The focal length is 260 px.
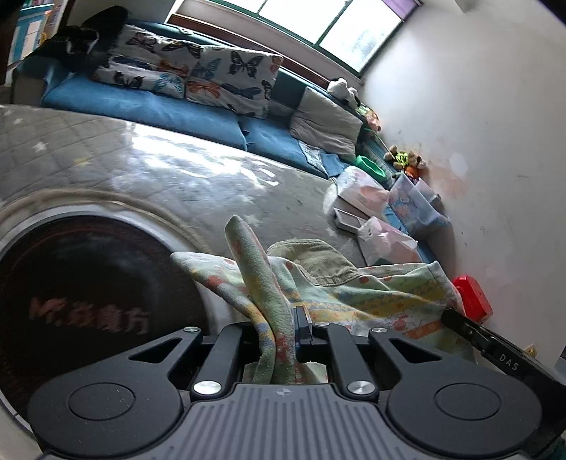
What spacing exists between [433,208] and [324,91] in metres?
1.27

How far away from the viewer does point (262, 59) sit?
142.7 centimetres

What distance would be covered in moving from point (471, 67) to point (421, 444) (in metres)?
2.56

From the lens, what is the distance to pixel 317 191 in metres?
0.54

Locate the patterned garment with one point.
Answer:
(354, 293)

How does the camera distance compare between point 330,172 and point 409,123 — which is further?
point 409,123

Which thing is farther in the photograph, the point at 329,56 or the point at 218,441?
the point at 329,56

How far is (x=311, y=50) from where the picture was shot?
6.752 feet

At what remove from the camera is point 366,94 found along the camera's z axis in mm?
2420

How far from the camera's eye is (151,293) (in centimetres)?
22.3

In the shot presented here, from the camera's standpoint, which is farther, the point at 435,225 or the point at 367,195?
the point at 435,225

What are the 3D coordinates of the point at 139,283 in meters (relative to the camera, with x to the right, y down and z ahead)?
(-0.138, 0.033, 0.222)

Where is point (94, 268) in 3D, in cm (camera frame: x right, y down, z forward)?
(-18.0, 1.9, 20.1)

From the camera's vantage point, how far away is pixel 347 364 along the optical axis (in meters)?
0.07

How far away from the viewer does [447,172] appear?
1661 mm

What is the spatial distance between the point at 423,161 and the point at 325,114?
0.86m

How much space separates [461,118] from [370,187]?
1767 millimetres

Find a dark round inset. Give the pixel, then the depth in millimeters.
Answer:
(88, 289), 186 millimeters

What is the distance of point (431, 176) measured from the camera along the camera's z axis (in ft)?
5.84
